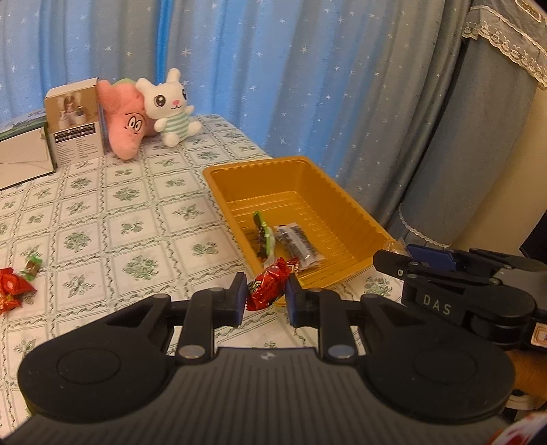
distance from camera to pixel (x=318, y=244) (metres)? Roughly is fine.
0.42 m or so.
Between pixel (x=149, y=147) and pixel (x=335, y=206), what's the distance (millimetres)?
That's roughly 462 mm.
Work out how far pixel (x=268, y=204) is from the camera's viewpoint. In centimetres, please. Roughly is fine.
I'd say 48 cm.
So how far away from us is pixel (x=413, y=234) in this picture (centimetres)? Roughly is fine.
Maybe 115 cm.
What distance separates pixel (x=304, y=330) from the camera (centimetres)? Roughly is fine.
Depth: 30 cm.
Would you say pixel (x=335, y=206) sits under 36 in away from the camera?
yes
